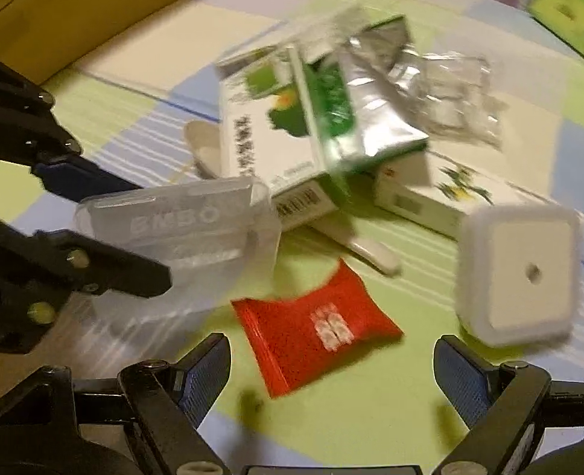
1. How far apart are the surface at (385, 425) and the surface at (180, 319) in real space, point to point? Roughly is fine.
approx 10 cm
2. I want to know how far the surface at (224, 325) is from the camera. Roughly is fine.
It's about 21 cm away.
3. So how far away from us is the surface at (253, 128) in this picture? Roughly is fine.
Approximately 24 cm.
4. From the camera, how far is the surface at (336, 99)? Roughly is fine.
Roughly 26 cm from the viewpoint.
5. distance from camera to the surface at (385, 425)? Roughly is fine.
Maybe 18 cm.
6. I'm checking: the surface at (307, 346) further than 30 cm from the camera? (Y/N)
N
